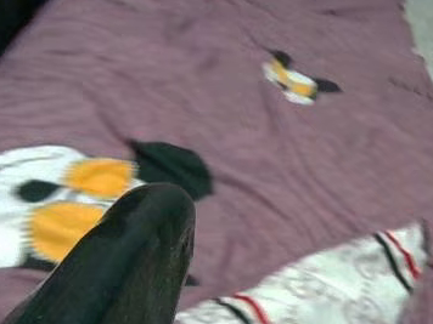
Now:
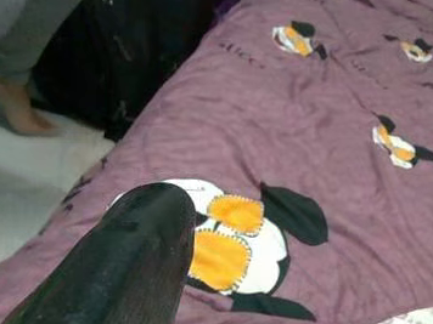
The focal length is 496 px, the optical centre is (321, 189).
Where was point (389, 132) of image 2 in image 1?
[285, 68]
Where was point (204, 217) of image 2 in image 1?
[58, 187]
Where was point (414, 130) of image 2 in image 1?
[313, 62]
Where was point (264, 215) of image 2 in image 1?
[133, 175]
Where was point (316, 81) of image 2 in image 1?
[199, 20]
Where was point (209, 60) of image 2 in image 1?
[69, 7]
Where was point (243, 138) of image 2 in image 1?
[109, 92]
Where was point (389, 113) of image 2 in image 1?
[285, 47]
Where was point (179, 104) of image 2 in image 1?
[28, 62]
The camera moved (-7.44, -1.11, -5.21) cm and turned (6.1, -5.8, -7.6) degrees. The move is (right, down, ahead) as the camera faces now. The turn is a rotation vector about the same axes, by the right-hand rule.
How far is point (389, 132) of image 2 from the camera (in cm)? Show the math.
In image 1: (285, 68)
Lens distortion: small
With the camera's turn undone = (285, 68) rotated by (-6.1, 5.8, 7.6) degrees = (348, 122)
Disparity in x = 348 - 389 = -41 px
Pixels from centre = 348 - 321 = 27 px
Depth = (focal length · move right - pixels from centre · move ahead) / disparity = (496 · (-7.44) - 27 · (-5.21)) / (-41) = (-3690.24 - (-140.67)) / (-41) = -3549.57 / (-41) = 86.6 cm
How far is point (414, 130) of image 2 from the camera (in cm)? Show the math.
In image 1: (313, 62)
Lens distortion: small
With the camera's turn undone = (313, 62) rotated by (-6.1, 5.8, 7.6) degrees = (376, 120)
Disparity in x = 376 - 414 = -38 px
Pixels from centre = 376 - 321 = 55 px
Depth = (focal length · move right - pixels from centre · move ahead) / disparity = (496 · (-7.44) - 55 · (-5.21)) / (-38) = (-3690.24 - (-286.55)) / (-38) = -3403.69 / (-38) = 89.6 cm
